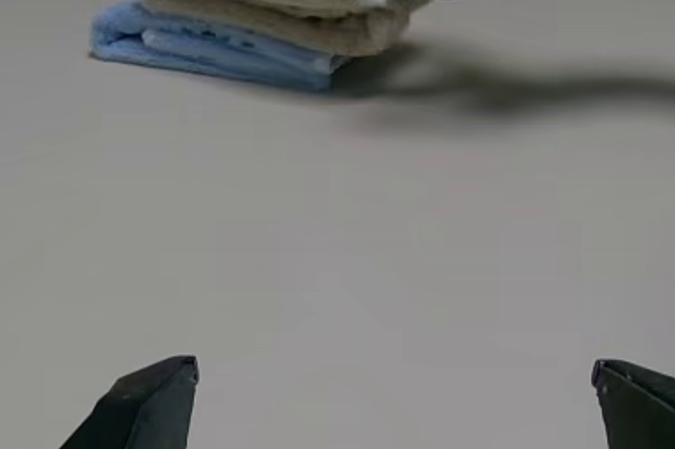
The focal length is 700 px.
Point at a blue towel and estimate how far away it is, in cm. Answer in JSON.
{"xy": [129, 32], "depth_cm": 47.1}
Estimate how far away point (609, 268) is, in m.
0.292
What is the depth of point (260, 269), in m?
0.285
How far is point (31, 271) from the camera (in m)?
0.285
